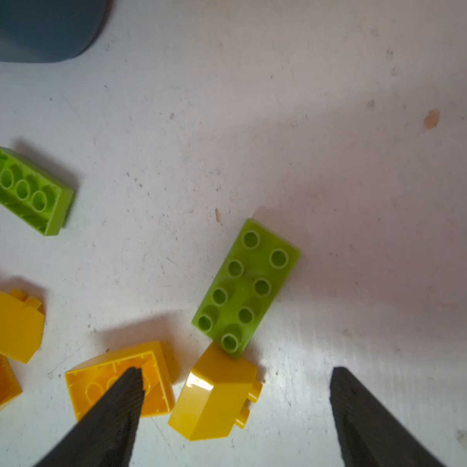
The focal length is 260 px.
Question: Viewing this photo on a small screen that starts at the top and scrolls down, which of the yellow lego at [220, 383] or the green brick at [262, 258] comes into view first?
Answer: The green brick.

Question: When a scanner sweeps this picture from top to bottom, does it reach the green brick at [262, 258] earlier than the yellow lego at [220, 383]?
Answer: Yes.

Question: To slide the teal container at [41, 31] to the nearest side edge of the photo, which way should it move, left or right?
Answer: Left.

